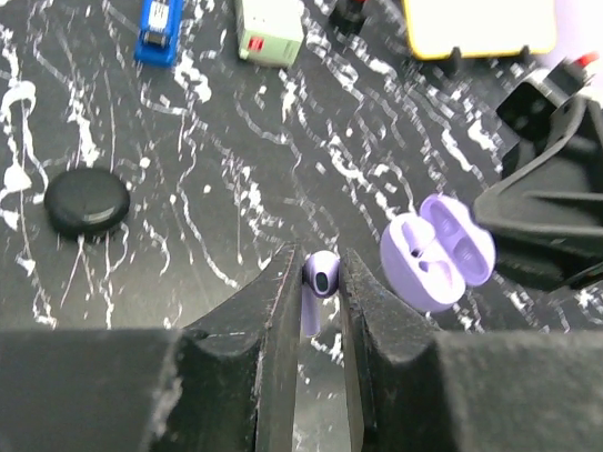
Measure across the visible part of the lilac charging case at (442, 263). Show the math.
Real size ≈ 4.5 cm
Opposite edges: (407, 213), (463, 293)
Size in the image = √((463 − 407)² + (293 − 213)²) = 98 px
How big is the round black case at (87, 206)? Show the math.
Real size ≈ 4.6 cm
Opposite edges: (80, 168), (94, 236)
Size in the image = √((94 − 80)² + (236 − 168)²) = 69 px
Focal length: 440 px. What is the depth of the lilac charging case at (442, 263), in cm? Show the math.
Depth = focal length × real size / size in the image = 440 × 4.5 / 98 = 20.2 cm
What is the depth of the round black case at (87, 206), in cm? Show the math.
Depth = focal length × real size / size in the image = 440 × 4.6 / 69 = 29.3 cm
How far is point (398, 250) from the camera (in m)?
0.206
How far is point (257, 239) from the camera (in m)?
0.322
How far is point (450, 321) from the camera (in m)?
0.349
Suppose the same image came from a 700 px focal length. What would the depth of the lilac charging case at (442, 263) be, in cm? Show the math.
Depth = focal length × real size / size in the image = 700 × 4.5 / 98 = 32.1 cm
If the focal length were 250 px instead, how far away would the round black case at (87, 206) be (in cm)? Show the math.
Depth = focal length × real size / size in the image = 250 × 4.6 / 69 = 16.7 cm
